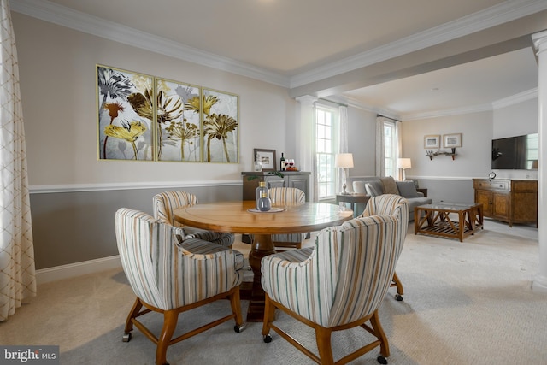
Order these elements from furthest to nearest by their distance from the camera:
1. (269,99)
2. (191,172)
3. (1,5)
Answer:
(269,99), (191,172), (1,5)

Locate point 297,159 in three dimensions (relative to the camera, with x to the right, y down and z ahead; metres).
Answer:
(0.41, -0.40, 4.93)

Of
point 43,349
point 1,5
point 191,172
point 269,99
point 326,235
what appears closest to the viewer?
point 326,235

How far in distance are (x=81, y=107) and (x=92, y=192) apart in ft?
2.93

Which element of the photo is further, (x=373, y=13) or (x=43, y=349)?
(x=373, y=13)

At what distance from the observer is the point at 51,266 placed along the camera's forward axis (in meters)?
2.79

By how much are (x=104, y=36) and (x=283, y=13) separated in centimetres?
193

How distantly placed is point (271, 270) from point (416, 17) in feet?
9.71

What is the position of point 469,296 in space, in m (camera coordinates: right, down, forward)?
(1.69, 0.98, 2.43)

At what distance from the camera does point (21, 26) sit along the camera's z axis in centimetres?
260

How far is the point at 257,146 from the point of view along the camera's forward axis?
4426mm

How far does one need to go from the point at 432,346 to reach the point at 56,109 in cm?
369

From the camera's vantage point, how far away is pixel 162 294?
1.49 m

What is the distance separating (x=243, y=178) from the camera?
4.25m

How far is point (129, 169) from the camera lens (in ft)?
10.6

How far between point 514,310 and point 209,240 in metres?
2.57

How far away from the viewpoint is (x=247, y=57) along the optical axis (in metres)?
3.92

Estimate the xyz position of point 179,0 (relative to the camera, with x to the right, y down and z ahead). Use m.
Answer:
(-0.88, -1.70, 2.62)

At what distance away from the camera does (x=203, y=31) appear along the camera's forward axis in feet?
10.5

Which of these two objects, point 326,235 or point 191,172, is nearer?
point 326,235

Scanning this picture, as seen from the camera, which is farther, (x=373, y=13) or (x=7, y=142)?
(x=373, y=13)

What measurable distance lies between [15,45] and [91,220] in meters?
1.71

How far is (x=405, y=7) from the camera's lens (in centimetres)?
272
